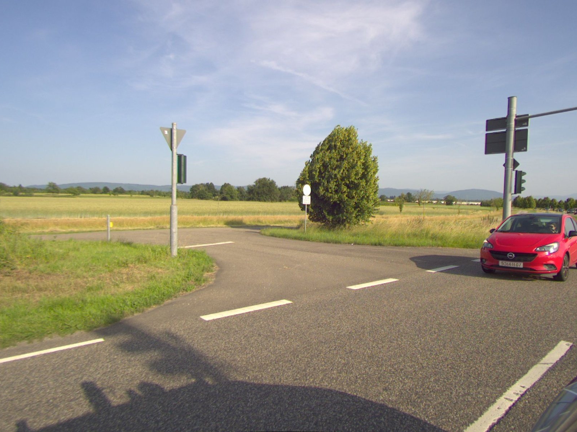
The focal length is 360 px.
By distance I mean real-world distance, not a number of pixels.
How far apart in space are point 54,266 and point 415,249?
1173cm

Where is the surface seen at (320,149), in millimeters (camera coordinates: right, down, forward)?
(2141, -4288, 23772)

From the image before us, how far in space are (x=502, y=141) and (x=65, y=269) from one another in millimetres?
20096

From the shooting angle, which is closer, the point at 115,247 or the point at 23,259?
the point at 23,259

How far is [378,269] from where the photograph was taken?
933 centimetres

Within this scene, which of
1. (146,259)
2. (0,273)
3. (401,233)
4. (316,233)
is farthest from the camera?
(316,233)

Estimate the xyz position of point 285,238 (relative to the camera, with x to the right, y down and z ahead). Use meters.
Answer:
(-0.16, 1.10, 18.59)

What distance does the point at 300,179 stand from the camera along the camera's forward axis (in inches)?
933

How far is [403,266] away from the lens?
32.4 ft

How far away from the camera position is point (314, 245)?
15.0 meters

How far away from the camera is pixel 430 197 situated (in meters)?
53.1

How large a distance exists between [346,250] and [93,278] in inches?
344

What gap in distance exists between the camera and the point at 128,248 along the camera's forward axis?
12.1m

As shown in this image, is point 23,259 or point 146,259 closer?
point 23,259

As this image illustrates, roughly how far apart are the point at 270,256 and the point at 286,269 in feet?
8.35

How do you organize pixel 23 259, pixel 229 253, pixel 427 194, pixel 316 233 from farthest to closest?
pixel 427 194, pixel 316 233, pixel 229 253, pixel 23 259

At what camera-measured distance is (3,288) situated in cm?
662

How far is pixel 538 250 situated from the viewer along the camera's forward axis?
7.79m

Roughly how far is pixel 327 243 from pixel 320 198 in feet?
25.7

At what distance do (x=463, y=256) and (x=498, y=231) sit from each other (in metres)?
3.11

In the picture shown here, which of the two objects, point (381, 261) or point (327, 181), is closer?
point (381, 261)

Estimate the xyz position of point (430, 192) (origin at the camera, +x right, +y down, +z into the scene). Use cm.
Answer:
(2108, -338, 5335)

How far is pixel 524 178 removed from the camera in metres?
18.0
